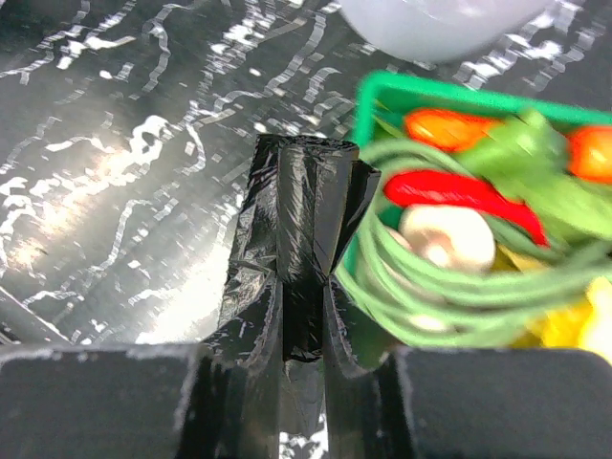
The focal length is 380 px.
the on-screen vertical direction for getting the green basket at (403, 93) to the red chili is down
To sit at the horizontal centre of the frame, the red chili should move left.
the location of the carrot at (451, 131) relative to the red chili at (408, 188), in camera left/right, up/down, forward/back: 0.037 metres right, 0.048 metres up and 0.005 metres forward
